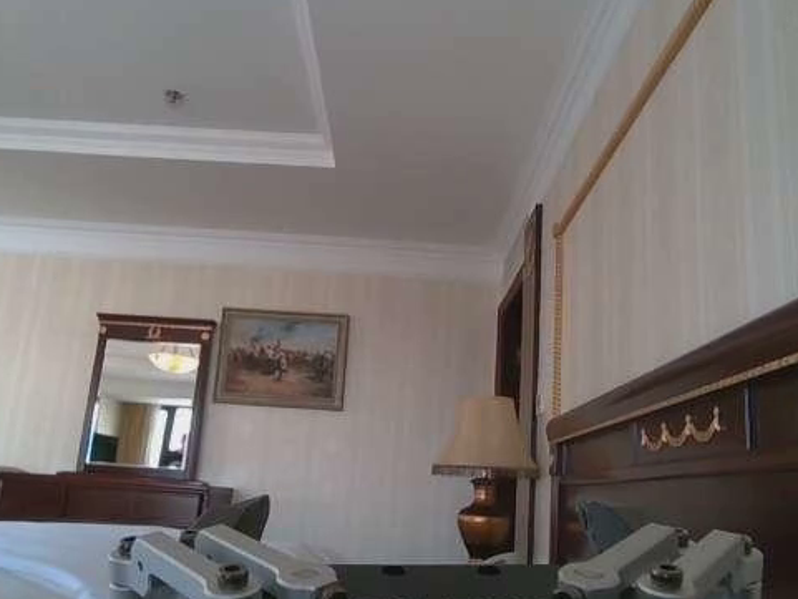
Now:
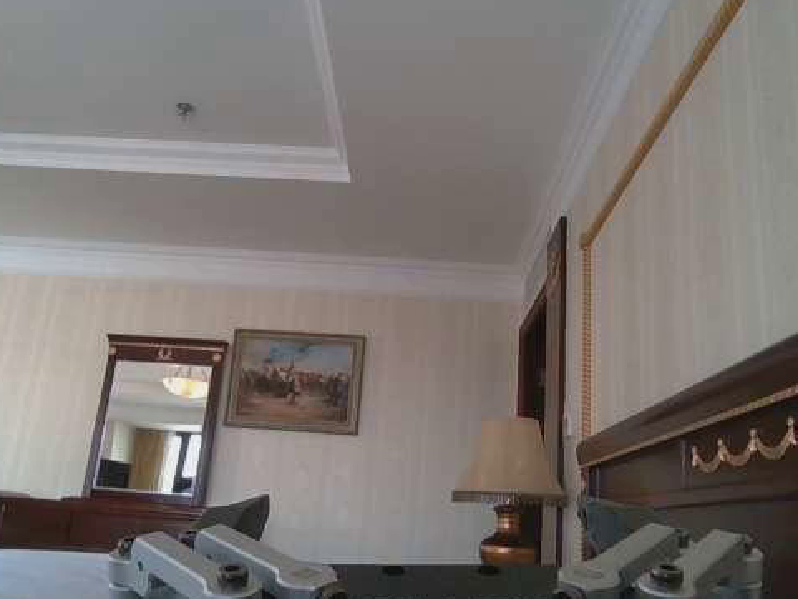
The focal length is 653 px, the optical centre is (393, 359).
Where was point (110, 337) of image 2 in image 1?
[100, 316]
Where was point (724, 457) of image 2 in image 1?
[666, 438]
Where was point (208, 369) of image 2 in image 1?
[196, 346]
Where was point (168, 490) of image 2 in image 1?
[155, 462]
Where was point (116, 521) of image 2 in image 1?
[109, 494]
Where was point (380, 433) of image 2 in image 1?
[364, 409]
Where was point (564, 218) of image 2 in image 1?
[540, 205]
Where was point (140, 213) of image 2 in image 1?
[128, 194]
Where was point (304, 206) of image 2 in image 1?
[290, 190]
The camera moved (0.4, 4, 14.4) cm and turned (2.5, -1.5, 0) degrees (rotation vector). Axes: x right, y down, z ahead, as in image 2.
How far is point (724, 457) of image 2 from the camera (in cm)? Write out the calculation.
In image 1: (666, 438)
Lens distortion: small
With the camera's turn undone = (666, 438) rotated by (-2.5, 1.5, 0) degrees = (688, 468)
Shift in x = 688 - 724 = -36 px
Pixels from centre = 688 - 393 = 295 px
Depth = (focal length × move right - pixels from centre × move ahead) / shift = (653 × 0.4 - 295 × 14.4) / (-36) = (261.2 - 4248) / (-36) = -3986.8 / (-36) = 110.7 cm
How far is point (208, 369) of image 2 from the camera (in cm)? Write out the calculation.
In image 1: (196, 346)
Lens distortion: small
With the camera's turn undone = (196, 346) rotated by (-2.5, 1.5, 0) degrees = (214, 374)
Shift in x = 214 - 208 = 6 px, too small to triangulate
Estimated depth ≈ 387.9 cm
